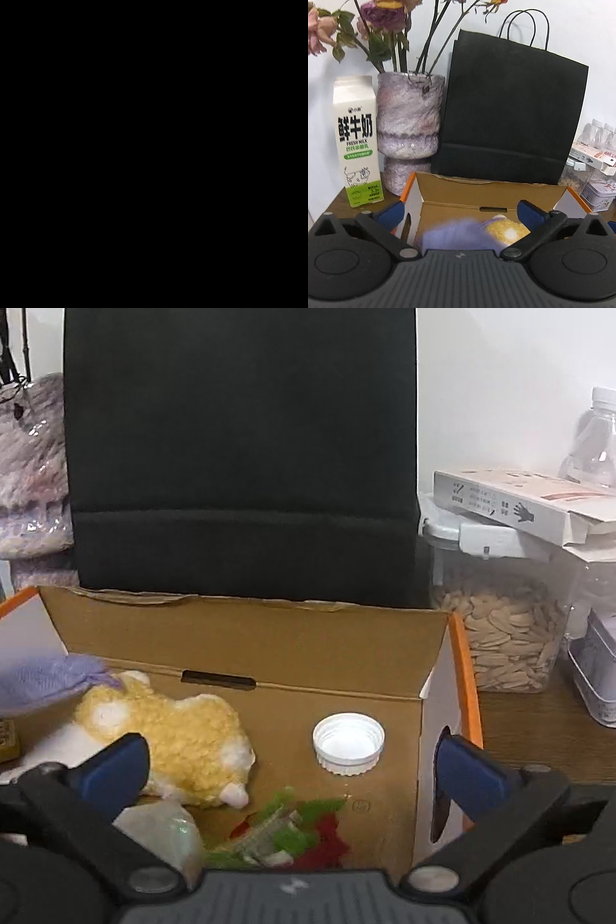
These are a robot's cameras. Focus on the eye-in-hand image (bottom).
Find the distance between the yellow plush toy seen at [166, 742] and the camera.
around 22.0 centimetres
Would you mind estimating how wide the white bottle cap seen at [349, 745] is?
around 4.0 centimetres
